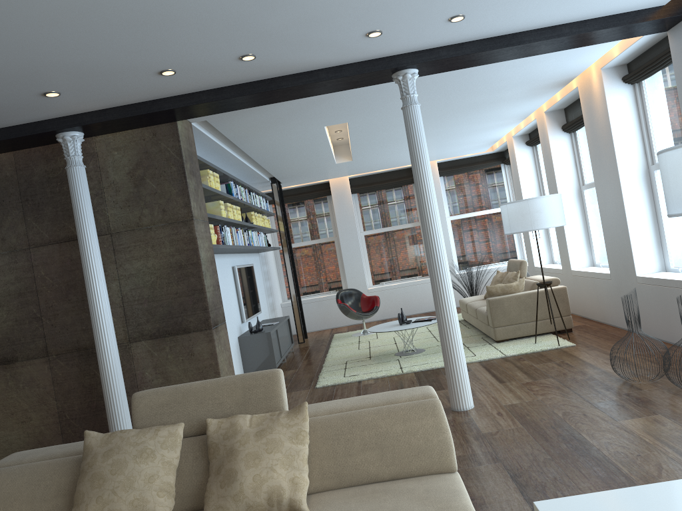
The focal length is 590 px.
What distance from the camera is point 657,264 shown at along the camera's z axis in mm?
6517

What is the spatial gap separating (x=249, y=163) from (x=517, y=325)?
14.7 feet

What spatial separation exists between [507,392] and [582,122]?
14.1 feet

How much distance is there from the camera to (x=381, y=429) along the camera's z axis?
2819mm

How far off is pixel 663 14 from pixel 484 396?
3490 millimetres

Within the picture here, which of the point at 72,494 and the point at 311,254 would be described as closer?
the point at 72,494

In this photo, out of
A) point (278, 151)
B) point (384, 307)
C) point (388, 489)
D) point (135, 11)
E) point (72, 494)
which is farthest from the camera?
point (384, 307)

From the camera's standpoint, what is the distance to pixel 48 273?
5.39m

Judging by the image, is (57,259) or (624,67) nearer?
(57,259)

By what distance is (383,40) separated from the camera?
4446 mm

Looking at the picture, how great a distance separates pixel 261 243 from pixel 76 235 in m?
3.69

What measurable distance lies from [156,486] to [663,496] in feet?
7.39

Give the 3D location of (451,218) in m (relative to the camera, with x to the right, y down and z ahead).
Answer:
(2.31, -0.77, 12.30)

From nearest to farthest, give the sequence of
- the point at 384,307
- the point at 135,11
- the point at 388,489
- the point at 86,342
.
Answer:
the point at 388,489
the point at 135,11
the point at 86,342
the point at 384,307

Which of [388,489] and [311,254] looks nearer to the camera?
[388,489]

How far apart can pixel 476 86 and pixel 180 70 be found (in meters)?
3.33

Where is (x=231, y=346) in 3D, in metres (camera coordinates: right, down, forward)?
(-1.39, 1.16, 7.51)

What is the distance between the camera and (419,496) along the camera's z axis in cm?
251

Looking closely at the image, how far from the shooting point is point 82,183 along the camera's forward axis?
5101 mm

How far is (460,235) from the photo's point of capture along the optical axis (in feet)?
40.3

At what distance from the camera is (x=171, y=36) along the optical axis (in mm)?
3706

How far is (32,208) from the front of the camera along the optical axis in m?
5.39

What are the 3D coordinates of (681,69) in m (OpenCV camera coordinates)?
(2.89, -1.58, 5.01)
